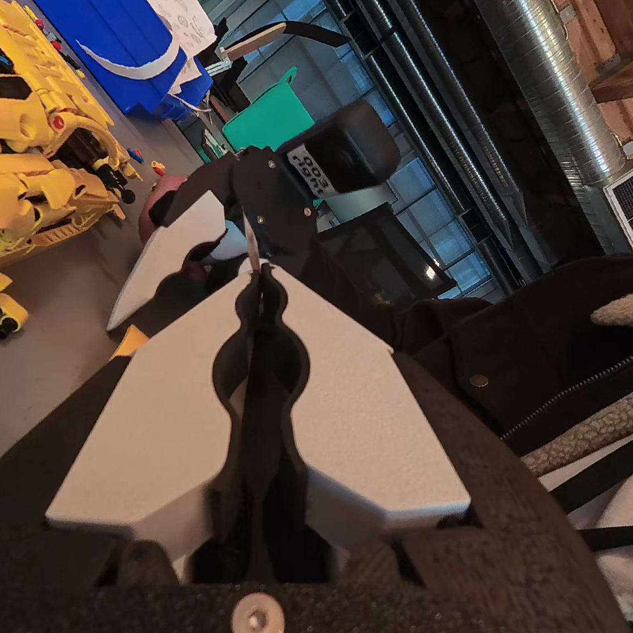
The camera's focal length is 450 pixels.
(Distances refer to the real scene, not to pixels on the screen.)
need distance the spot at <40, 452> to the spot at <596, 147>
Use a full sentence. -> Measured in 3D, the distance from the spot at <40, 452> to the spot at <596, 147> is 430.6 cm.
Depth estimate for the spot at <441, 322>, please. Use a full sentence. -> By my estimate, the spot at <441, 322> is 50.6 cm from the camera.
How far is it from the spot at <441, 322> over to the spot at <584, 572>? Use a full sentence. -> Between the spot at <441, 322> and the spot at <584, 572>, the distance is 45.4 cm.
